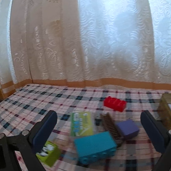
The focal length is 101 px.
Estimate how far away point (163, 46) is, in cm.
29.6
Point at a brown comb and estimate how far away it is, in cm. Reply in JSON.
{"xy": [110, 126], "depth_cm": 20.3}
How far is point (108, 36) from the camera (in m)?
0.353
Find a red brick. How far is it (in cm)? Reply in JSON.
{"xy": [114, 104], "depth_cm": 27.7}
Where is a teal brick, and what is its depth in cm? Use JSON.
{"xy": [95, 147], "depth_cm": 13.7}
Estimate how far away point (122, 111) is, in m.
0.269
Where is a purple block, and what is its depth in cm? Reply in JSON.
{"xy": [127, 129], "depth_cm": 18.5}
